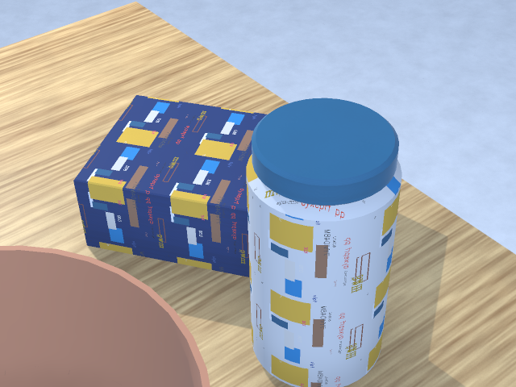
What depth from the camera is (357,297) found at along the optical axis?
0.401 m

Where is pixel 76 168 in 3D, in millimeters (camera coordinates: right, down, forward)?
(-135, -19, 608)

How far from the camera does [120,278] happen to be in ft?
1.184

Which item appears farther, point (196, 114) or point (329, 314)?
point (196, 114)

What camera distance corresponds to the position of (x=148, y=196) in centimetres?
49.6

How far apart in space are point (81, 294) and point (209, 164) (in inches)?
6.16

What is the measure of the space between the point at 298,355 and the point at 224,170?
13.7 cm

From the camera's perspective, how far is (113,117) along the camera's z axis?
659mm

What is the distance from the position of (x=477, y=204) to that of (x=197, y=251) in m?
1.263

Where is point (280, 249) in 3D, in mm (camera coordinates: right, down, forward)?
(10, 26, 384)

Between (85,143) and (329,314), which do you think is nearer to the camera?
(329,314)

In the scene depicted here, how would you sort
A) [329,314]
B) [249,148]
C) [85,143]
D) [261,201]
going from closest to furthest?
[261,201]
[329,314]
[249,148]
[85,143]

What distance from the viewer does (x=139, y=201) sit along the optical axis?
1.644 ft

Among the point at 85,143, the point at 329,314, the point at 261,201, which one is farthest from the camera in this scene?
the point at 85,143

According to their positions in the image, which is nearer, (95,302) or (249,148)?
(95,302)

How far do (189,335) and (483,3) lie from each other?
223.0 cm

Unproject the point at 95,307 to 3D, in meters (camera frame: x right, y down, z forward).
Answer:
(-0.077, 0.054, 0.385)

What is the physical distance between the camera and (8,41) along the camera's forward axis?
2242mm

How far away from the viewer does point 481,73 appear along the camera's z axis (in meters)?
2.069

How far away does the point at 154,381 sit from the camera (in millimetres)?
392

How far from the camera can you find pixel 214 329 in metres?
0.485

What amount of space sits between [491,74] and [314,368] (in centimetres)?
177.4

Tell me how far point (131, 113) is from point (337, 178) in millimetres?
245
